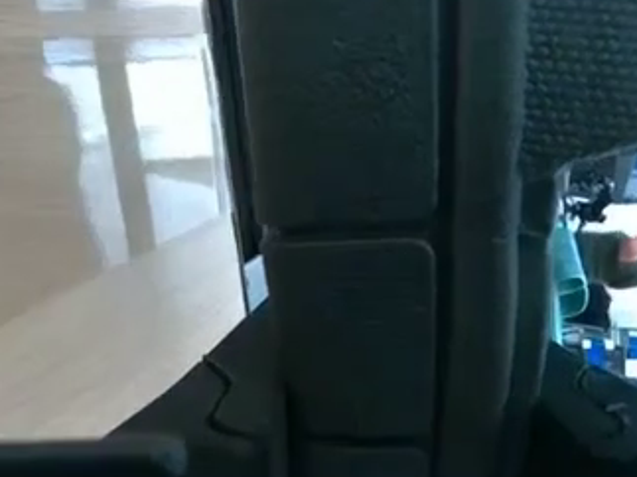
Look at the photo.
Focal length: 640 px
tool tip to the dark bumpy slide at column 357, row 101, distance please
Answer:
around 57 millimetres
